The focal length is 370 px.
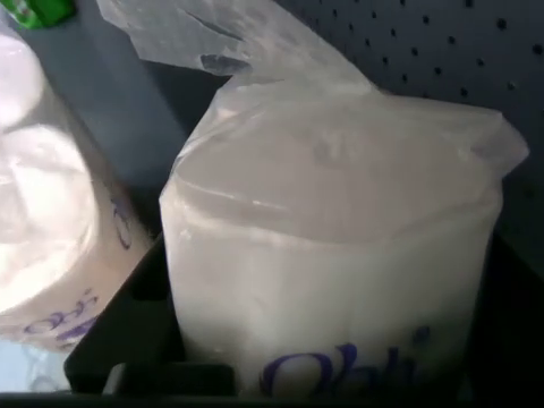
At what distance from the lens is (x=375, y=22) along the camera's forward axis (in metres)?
0.294

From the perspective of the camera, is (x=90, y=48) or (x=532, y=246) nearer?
(x=532, y=246)

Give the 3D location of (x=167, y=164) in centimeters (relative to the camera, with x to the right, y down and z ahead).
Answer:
(-10.2, -3.9, 37.2)

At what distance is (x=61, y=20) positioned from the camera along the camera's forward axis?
0.475m

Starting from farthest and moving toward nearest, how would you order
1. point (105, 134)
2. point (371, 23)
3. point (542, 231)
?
point (105, 134) > point (371, 23) > point (542, 231)

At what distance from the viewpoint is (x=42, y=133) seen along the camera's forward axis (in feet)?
0.539

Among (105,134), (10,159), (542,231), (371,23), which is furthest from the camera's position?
(105,134)

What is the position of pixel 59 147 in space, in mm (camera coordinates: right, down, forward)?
(-89, -24, 161)

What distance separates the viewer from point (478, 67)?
227 millimetres

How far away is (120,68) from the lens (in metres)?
0.449

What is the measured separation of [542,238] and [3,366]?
143.0 cm

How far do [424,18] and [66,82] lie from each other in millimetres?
389

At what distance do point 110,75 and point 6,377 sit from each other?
1.141 meters

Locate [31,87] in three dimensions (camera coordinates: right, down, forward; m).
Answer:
(-0.108, -0.052, 0.172)

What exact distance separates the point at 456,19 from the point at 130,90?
1.117 feet

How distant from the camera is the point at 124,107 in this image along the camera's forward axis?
0.415 meters

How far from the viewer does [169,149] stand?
38.3cm

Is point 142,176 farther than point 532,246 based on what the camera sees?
Yes

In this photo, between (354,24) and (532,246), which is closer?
(532,246)

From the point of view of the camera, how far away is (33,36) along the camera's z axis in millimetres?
483

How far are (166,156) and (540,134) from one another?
31.2cm

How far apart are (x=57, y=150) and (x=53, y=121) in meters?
0.020

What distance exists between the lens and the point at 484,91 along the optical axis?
0.754 ft
